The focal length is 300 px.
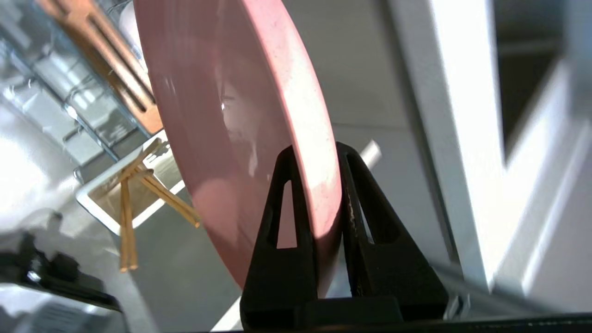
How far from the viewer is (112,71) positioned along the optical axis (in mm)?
364

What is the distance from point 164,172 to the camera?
42.2cm

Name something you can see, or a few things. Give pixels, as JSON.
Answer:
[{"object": "pink plate", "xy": [241, 114]}]

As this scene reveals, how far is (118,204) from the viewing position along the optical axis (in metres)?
0.387

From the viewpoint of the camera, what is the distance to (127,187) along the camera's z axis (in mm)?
397

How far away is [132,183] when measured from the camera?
40.0cm

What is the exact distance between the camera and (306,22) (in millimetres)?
391
